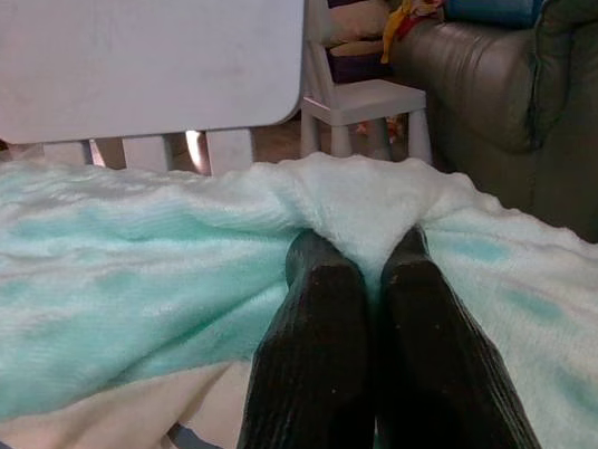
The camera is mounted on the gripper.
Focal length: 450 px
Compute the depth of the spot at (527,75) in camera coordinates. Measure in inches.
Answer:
29.9 inches
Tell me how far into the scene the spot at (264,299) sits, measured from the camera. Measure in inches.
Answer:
4.2 inches
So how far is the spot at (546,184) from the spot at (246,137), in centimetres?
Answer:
61.2 centimetres
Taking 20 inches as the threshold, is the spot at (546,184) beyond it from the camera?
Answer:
yes
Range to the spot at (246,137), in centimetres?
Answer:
44.9 centimetres
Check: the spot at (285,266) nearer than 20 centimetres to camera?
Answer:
yes
